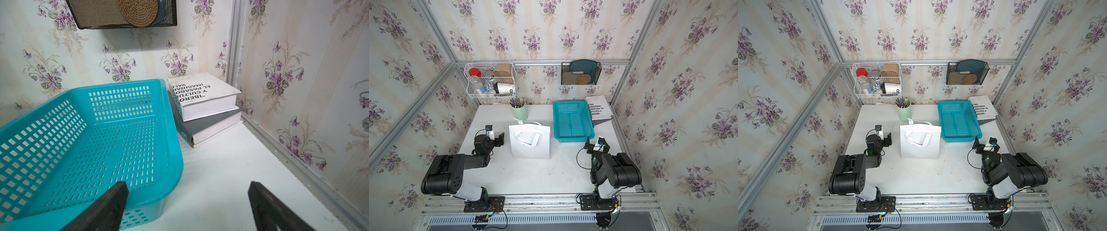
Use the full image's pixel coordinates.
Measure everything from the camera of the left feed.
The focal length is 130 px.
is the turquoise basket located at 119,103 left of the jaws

Yes.

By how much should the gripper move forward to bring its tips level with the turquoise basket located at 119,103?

30.1 centimeters more.

